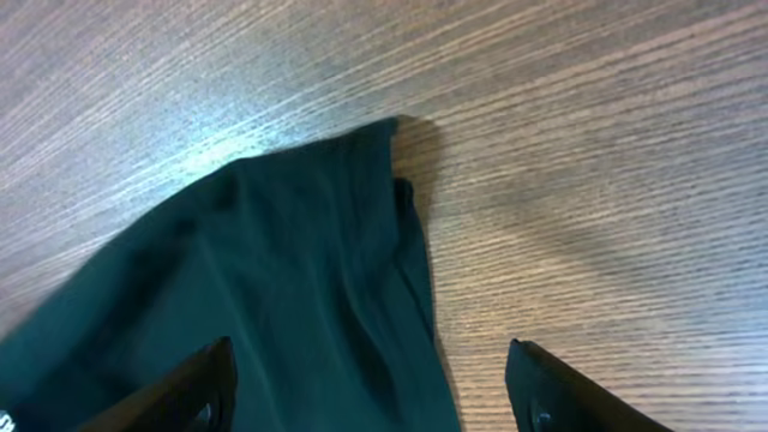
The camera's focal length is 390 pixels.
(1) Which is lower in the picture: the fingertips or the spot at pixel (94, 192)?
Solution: the fingertips
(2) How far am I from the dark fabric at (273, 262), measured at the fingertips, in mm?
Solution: 109
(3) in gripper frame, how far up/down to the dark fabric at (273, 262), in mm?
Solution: down 29
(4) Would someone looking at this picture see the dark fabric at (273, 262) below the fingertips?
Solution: no
